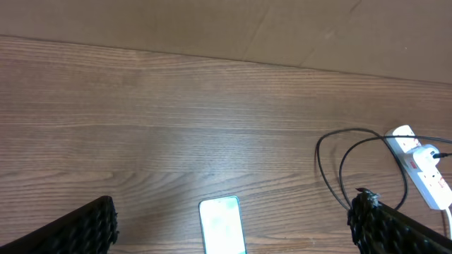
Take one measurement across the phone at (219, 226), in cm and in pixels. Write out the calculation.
Physical span ≈ 7.4 cm
Edge pixels: (202, 229), (241, 224)
Apparent span = sqrt((241 - 202)^2 + (229 - 224)^2) = 39 px
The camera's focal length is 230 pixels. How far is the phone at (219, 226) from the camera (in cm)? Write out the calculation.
Distance from the camera = focal length * physical span / apparent span = 230 * 7.4 / 39 = 43.6 cm
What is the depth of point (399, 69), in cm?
58.4
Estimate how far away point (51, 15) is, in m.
0.391
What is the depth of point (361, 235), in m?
0.088
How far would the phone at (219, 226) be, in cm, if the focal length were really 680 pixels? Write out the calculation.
Distance from the camera = focal length * physical span / apparent span = 680 * 7.4 / 39 = 129.0 cm
